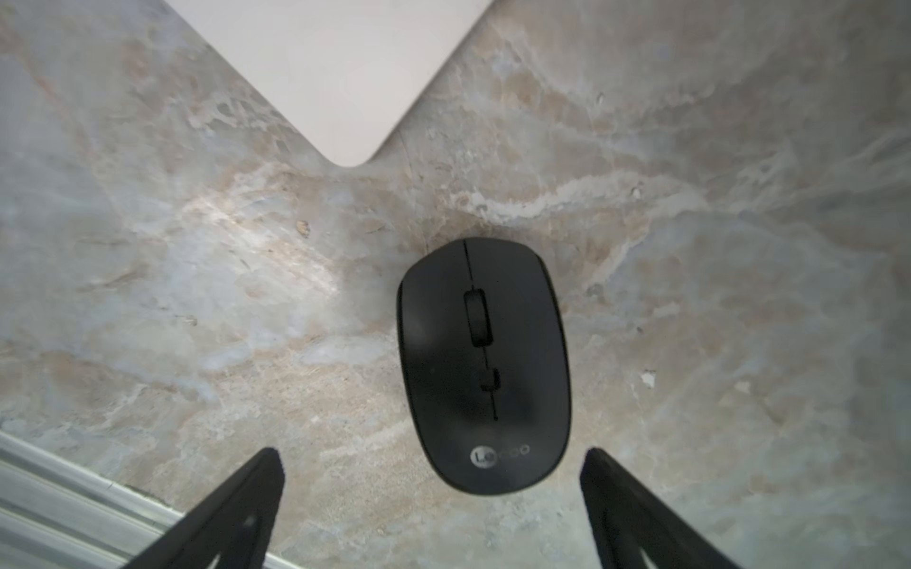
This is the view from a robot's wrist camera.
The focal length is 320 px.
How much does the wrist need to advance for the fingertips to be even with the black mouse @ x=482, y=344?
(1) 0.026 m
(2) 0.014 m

1

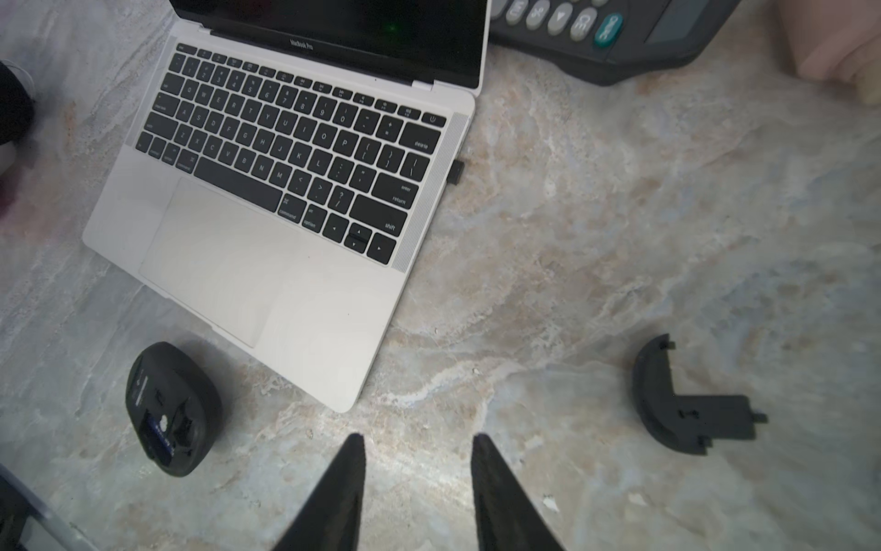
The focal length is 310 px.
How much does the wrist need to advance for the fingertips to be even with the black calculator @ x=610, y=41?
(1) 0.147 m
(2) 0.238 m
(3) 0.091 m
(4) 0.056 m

1

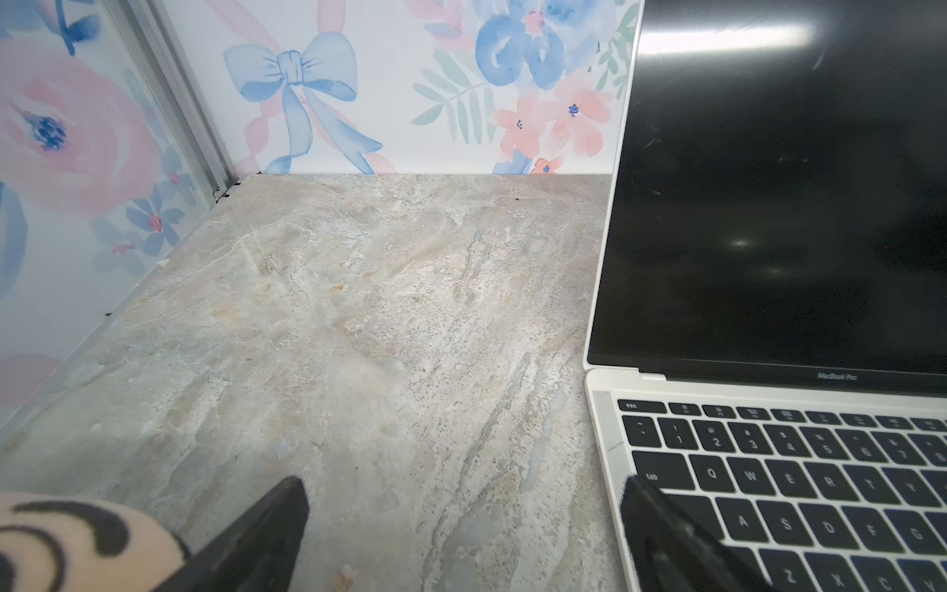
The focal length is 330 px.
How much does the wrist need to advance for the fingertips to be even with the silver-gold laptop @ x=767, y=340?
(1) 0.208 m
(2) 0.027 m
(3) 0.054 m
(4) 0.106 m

4

